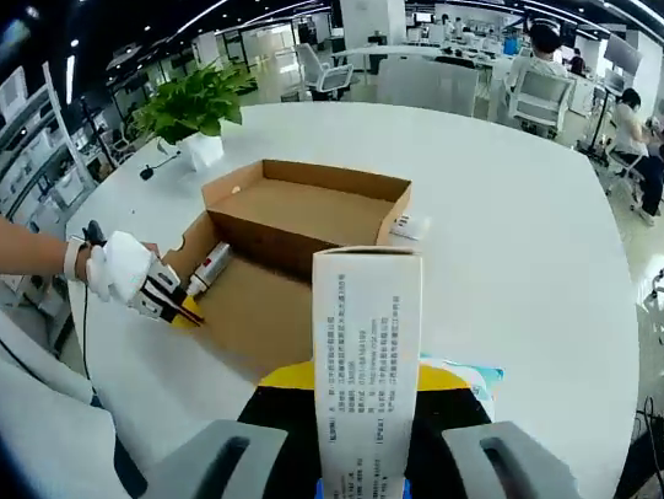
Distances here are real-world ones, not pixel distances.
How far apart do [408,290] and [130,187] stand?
1.23 m

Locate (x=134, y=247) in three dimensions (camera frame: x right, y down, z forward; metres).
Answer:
(-0.235, -0.002, 0.241)

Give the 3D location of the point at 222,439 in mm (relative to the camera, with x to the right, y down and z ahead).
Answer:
(-31, 52, 52)

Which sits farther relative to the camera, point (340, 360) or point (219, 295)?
point (219, 295)

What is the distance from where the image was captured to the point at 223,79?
1.908ft

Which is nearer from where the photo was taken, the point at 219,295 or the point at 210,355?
the point at 210,355

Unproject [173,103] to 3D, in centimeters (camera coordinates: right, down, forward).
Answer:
(-45.7, -40.8, 54.7)

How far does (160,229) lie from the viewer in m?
0.56

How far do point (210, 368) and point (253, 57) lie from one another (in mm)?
6474

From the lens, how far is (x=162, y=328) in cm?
36.0

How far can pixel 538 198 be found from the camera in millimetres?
414

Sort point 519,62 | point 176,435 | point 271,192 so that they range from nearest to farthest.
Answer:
point 176,435, point 271,192, point 519,62

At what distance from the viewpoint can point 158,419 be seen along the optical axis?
25.3cm

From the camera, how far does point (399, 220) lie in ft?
1.41

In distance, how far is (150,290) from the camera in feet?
0.95

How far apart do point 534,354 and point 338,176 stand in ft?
1.31

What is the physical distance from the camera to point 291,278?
1.253ft

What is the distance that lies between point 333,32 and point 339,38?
1.010ft

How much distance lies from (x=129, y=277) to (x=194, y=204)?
1.385ft

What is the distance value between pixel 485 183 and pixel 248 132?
0.84 m

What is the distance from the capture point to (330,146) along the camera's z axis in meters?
0.66

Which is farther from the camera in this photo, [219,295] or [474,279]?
[219,295]

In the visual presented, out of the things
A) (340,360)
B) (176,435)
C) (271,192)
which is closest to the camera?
(340,360)
